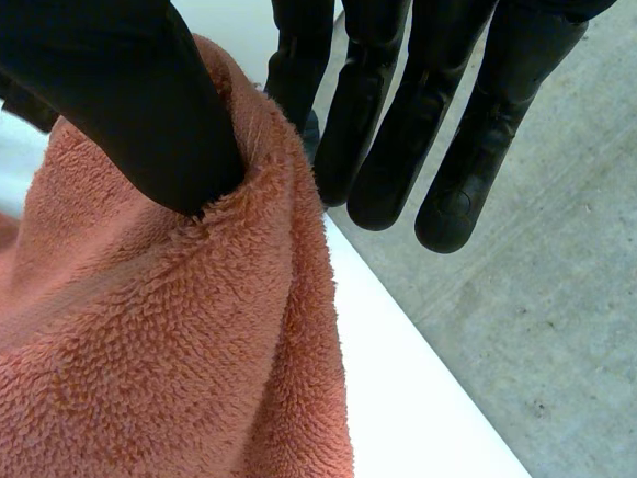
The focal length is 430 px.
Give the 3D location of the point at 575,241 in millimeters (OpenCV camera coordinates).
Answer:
(363, 4, 613)

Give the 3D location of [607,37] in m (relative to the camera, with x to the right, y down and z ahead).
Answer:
(0.409, -0.285, 0.613)

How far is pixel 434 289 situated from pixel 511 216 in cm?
17.1

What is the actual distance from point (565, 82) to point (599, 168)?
140 millimetres

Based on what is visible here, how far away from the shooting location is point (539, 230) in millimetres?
643

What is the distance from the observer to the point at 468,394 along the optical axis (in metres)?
0.680

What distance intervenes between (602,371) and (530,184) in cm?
27.7

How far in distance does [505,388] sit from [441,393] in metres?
0.107

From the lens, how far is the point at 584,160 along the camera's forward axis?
615 millimetres

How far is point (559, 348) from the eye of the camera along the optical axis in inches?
24.10

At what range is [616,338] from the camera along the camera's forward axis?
573mm

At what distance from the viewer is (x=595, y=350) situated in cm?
58.5

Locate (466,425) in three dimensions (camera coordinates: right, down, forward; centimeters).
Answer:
(20.6, 26.1, 60.2)

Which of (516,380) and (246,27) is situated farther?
(246,27)

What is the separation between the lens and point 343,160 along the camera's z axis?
140 mm

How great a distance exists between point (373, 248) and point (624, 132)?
1.377 feet

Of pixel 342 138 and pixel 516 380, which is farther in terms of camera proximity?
pixel 516 380

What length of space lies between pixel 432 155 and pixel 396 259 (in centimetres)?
19.4

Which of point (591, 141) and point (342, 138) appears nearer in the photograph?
point (342, 138)

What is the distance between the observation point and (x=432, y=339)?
2.386 feet

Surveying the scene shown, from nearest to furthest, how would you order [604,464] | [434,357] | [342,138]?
[342,138]
[604,464]
[434,357]

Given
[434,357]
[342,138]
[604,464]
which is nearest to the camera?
[342,138]

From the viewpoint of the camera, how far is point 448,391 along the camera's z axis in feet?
2.115
